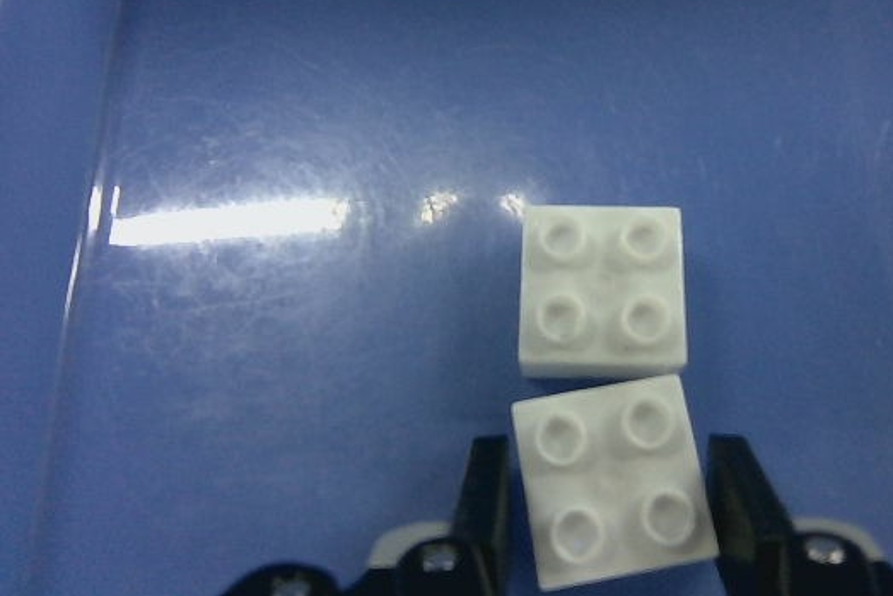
Measured at the fingertips, my distance to the white blocks is 4 cm.
